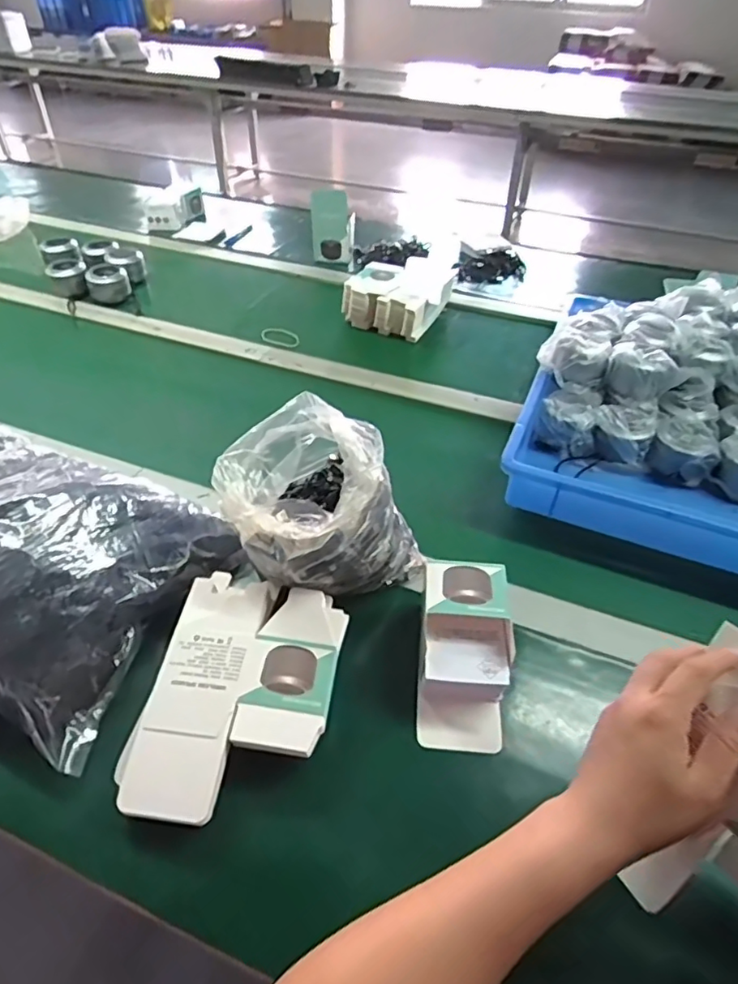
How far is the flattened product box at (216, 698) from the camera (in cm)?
49.7
